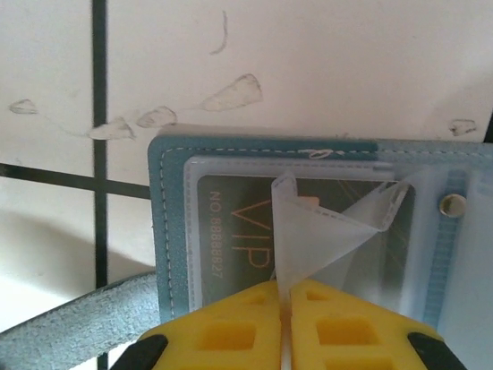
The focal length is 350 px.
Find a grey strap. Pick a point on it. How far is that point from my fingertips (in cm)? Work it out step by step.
Where the fingertips would meet: pixel (285, 299), depth ~ 9.3 cm
Grey strap: pixel (112, 316), depth ~ 9.7 cm
Forward = object depth - fingertip depth = 9.7 - 9.3 = 0.4 cm
Right of the fingertips ~ -4.8 cm
Down from the fingertips ~ 0.6 cm
Total distance = sqrt(forward**2 + right**2 + down**2) = sqrt(0.4**2 + (-4.8)**2 + 0.6**2) = 4.9 cm
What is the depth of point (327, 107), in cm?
8.8
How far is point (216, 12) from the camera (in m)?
0.083
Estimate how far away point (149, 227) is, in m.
0.100
